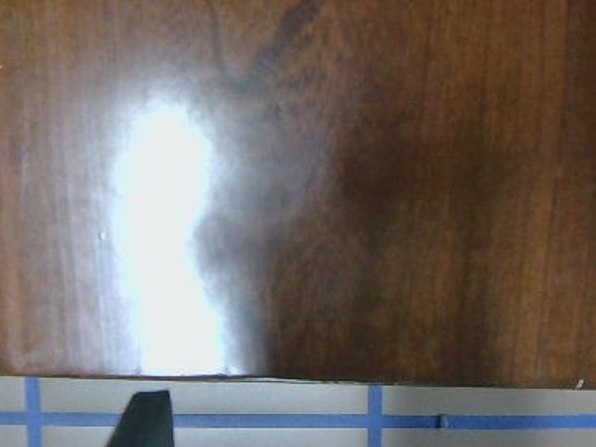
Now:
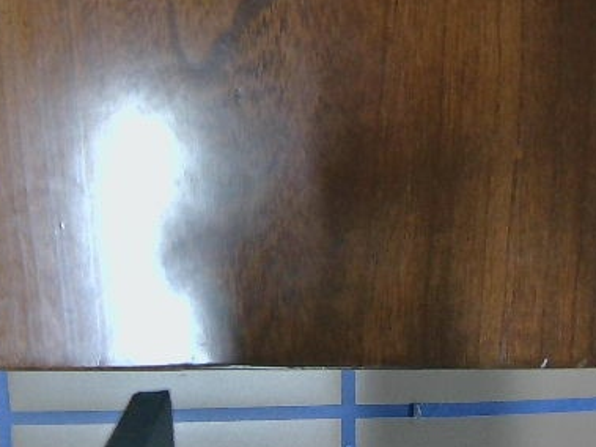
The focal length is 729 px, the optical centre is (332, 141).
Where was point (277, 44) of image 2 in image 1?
[319, 59]
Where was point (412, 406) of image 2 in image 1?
[439, 418]
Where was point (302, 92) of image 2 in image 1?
[343, 107]
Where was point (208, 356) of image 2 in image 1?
[242, 368]
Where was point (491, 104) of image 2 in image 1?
[533, 123]
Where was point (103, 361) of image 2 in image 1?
[138, 370]
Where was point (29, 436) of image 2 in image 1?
[58, 437]
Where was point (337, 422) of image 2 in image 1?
[363, 432]
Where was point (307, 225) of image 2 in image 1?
[345, 240]
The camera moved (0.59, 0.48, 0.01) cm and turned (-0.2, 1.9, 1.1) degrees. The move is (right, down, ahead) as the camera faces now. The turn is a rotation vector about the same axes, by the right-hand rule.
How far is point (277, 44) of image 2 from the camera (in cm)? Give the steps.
In image 1: (319, 59)
Lens distortion: small
Corrected for the turn = (319, 59) rotated by (0.2, -1.9, -1.1) degrees = (293, 57)
Parallax in x = 293 − 277 = 16 px
Pixels from centre = 293 − 332 = -39 px
Depth = (focal length × move right − pixels from centre × move ahead) ÷ parallax = (729 × 0.59 − (-39) × 0.01) ÷ 16 = (430.11 − (-0.39)) ÷ 16 = 430.5 ÷ 16 = 26.9 cm
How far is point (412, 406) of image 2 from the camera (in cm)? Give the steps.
In image 1: (439, 418)
Lens distortion: small
Corrected for the turn = (439, 418) rotated by (0.2, -1.9, -1.1) degrees = (420, 412)
Parallax in x = 420 − 412 = 8 px, too small to triangulate
Depth by eye ≈ 51.4 cm
